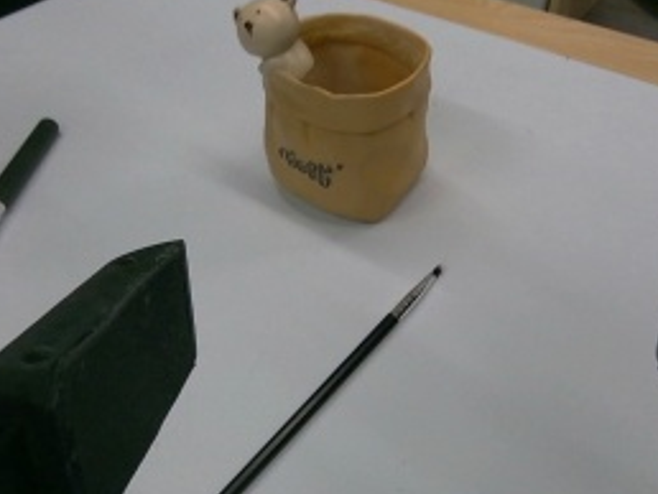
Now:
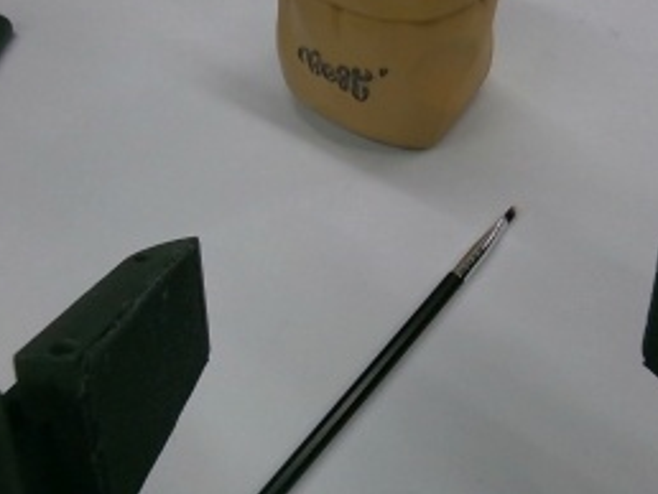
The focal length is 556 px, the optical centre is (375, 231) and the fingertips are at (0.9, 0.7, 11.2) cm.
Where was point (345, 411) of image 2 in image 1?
[303, 416]
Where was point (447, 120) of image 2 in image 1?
[391, 201]
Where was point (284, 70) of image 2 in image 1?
[269, 163]
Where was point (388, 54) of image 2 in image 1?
[343, 155]
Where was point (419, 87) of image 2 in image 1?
[367, 178]
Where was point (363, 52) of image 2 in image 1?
[325, 153]
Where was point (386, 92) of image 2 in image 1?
[343, 181]
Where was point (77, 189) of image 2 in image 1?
[108, 252]
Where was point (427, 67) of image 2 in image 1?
[372, 163]
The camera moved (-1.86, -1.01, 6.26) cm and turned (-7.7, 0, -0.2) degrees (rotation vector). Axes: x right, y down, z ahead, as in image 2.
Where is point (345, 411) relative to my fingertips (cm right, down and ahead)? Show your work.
In image 1: (303, 416)
Lens distortion: small
Without the rotation = (303, 416) rotated by (7.7, 0, 0.2) degrees = (305, 336)
Disparity in y = 336 - 411 = -75 px
Pixels from centre = 336 - 231 = 105 px
Depth = (focal length × move down - pixels from centre × move ahead) / disparity = (556 × (-1.01) - 105 × 6.26) / (-75) = (-561.56 - 657.3) / (-75) = -1218.86 / (-75) = 16.3 cm
Right of the camera = (x - centre x) × depth / focal length = (345 - 375) × 16.3 / 556 = -0.9 cm
Down from the camera = (y - centre y) × depth / focal length = (411 - 231) × 16.3 / 556 = 5.3 cm
From the fingertips = (right, down, depth) - fingertips = (-0.9, 5.3, 16.3) - (0.9, 0.7, 11.2) = (-1.8, 4.6, 5.1) cm
Between the fingers? no
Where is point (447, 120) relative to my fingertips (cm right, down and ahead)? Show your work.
In image 1: (391, 201)
Lens distortion: small
Without the rotation = (391, 201) rotated by (7.7, 0, 0.2) degrees = (392, 125)
Disparity in x = 392 - 447 = -55 px
Pixels from centre = 392 - 375 = 17 px
Depth = (focal length × move right - pixels from centre × move ahead) / disparity = (556 × (-1.86) - 17 × 6.26) / (-55) = (-1034.16 - 106.42) / (-55) = -1140.58 / (-55) = 20.7 cm
Right of the camera = (x - centre x) × depth / focal length = (447 - 375) × 20.7 / 556 = 2.7 cm
Down from the camera = (y - centre y) × depth / focal length = (120 - 231) × 20.7 / 556 = -4.1 cm
From the fingertips = (right, down, depth) - fingertips = (2.7, -4.1, 20.7) - (0.9, 0.7, 11.2) = (1.8, -4.8, 9.5) cm
Between the fingers? no
